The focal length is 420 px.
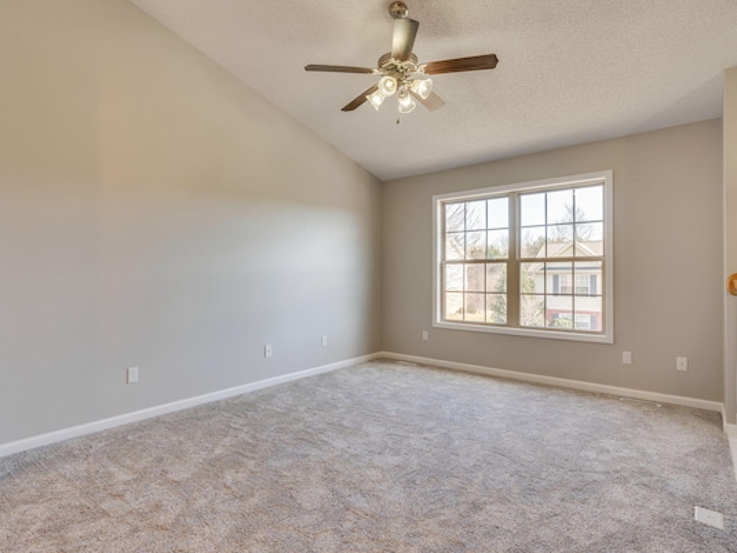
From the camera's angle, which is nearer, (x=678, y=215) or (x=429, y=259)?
(x=678, y=215)

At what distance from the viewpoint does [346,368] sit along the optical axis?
5.01 meters

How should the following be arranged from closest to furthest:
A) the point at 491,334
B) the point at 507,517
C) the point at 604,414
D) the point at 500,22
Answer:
the point at 507,517
the point at 500,22
the point at 604,414
the point at 491,334

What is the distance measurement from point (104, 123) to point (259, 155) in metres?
1.44

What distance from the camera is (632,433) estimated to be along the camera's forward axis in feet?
10.2

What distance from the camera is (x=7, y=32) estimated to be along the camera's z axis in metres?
2.51

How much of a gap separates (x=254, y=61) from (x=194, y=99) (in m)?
0.62

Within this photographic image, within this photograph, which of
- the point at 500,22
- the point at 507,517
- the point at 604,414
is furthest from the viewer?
the point at 604,414

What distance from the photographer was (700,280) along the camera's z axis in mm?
3761

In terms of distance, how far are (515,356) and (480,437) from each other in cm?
194

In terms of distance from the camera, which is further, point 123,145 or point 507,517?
point 123,145

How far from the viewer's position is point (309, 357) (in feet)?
15.4

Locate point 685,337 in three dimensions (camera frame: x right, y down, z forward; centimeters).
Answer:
(274, 53, 382)

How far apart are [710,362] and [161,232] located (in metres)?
4.73

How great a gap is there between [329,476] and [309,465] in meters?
0.19

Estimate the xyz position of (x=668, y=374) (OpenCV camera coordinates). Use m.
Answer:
(2.65, 0.87, 3.89)

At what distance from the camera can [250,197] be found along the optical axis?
13.1ft

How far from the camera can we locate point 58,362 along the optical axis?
2.74 m

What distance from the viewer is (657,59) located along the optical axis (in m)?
3.05

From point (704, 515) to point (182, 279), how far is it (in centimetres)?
363

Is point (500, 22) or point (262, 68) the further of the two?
point (262, 68)

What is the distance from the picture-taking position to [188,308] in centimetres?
350

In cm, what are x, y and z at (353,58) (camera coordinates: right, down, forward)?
(-13, -177, 338)
